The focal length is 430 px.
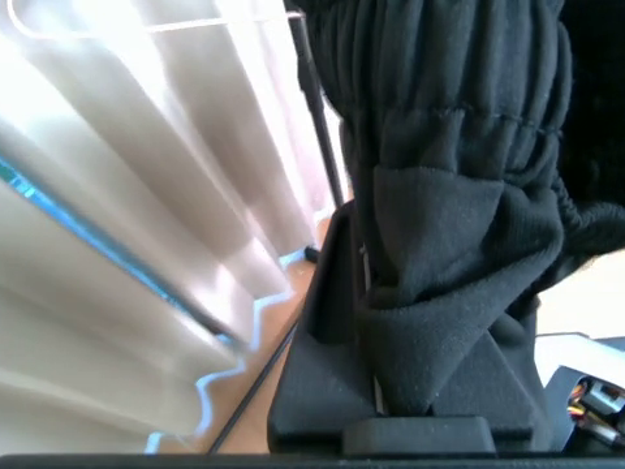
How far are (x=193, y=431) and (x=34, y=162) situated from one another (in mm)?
924

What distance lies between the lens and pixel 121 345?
0.886 meters

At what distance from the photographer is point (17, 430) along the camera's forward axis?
78.2 cm

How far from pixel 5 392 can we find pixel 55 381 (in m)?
0.075

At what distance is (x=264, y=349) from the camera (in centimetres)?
132.6

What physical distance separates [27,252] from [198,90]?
14.42 inches

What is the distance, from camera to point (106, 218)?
28.64 inches

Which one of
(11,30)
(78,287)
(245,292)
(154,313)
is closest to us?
(11,30)

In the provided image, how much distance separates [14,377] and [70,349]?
0.285ft

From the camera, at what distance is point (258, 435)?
117.4 cm

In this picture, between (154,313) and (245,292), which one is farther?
(245,292)

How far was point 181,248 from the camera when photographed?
2.950ft

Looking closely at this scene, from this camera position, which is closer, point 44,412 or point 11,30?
point 11,30

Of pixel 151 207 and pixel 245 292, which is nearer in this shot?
pixel 151 207

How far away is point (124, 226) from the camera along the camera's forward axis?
761 millimetres

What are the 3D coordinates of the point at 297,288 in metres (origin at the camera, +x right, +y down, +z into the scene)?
(-0.046, 0.179, 1.408)

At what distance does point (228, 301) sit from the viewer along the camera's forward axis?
111.9 centimetres

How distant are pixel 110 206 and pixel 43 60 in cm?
24.1

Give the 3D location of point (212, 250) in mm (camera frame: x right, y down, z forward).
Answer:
(-223, 37, 983)

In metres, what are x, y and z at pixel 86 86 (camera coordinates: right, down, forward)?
(-0.310, -0.204, 0.606)

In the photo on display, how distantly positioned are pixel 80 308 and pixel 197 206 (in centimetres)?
27.7

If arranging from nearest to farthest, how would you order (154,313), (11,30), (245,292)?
(11,30), (154,313), (245,292)

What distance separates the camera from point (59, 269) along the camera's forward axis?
0.705 meters
